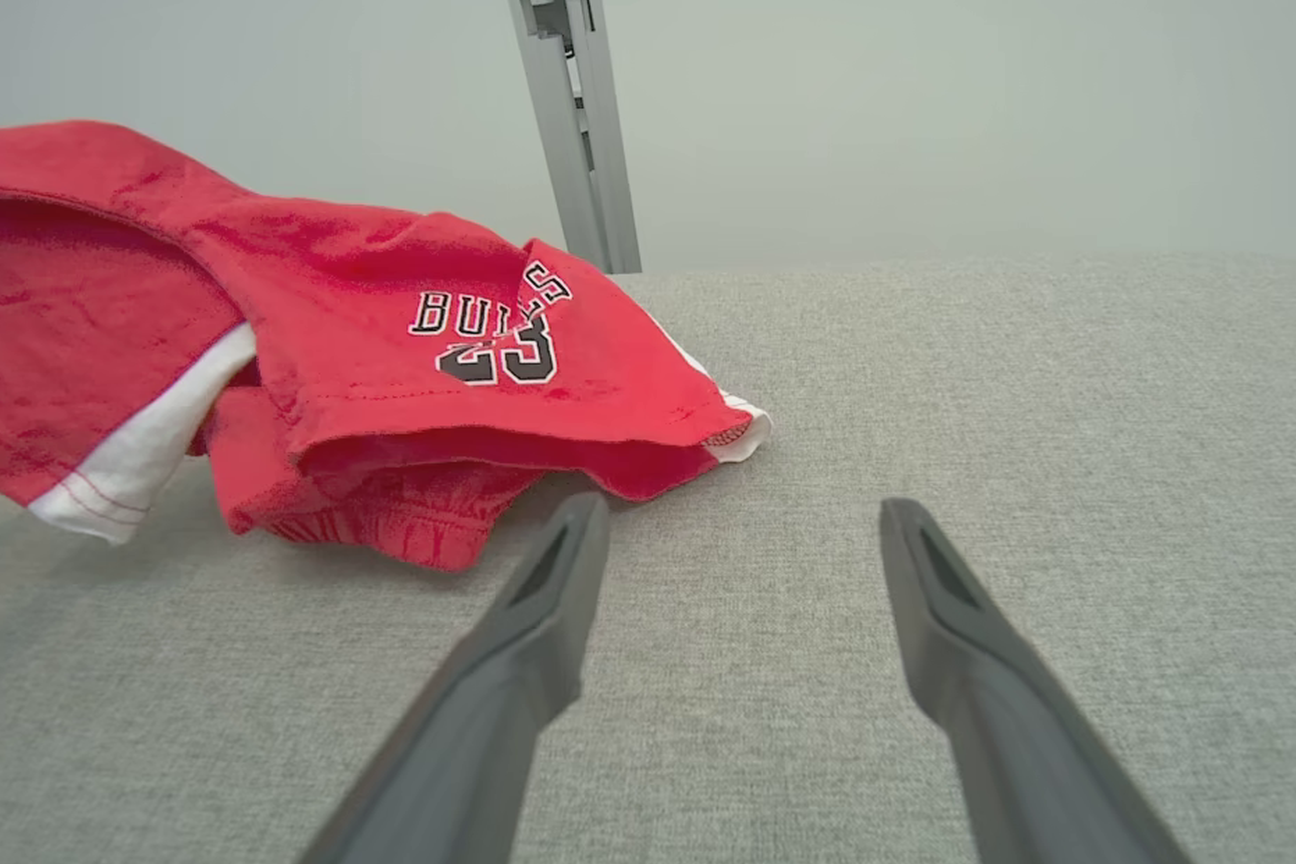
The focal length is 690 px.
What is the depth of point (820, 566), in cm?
21.4
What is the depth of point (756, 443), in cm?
25.4
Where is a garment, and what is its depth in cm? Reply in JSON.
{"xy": [66, 285], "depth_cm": 20.2}
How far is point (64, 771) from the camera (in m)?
0.178
